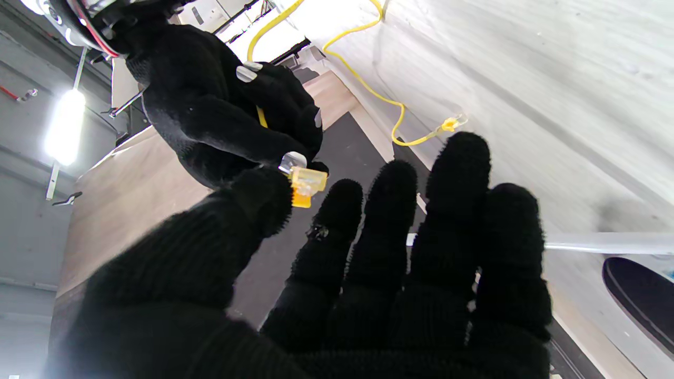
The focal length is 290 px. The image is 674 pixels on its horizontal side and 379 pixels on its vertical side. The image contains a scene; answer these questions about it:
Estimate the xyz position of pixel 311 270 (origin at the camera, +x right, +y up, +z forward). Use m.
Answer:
(-0.010, -0.033, 0.121)

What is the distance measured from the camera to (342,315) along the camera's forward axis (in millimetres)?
100

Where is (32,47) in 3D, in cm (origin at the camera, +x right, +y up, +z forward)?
(-344.6, 164.1, 318.4)

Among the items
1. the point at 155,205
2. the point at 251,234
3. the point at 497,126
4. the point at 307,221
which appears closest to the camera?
the point at 251,234

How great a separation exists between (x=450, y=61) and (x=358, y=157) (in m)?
0.462

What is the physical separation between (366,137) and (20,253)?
8.820ft

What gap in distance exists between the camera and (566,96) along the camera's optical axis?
0.182 metres

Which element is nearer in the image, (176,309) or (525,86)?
(176,309)

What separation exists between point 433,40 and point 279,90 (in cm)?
16.3

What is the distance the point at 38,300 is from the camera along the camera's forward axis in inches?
75.29

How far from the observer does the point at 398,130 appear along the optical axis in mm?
571

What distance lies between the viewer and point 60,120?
2870 mm

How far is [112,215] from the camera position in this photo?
1003 millimetres

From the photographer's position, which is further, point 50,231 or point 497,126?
point 50,231

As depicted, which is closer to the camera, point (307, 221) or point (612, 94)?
point (612, 94)

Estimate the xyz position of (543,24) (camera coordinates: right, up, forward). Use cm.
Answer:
(12.0, 9.7, 16.4)

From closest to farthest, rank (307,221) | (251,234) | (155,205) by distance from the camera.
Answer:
(251,234) → (307,221) → (155,205)

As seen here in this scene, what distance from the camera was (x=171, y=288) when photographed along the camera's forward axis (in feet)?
0.176

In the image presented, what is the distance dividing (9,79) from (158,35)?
4194mm

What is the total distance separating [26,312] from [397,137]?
262.8cm

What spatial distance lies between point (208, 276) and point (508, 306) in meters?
0.085

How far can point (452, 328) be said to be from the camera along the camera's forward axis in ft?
0.271

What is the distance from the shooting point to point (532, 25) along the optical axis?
171mm
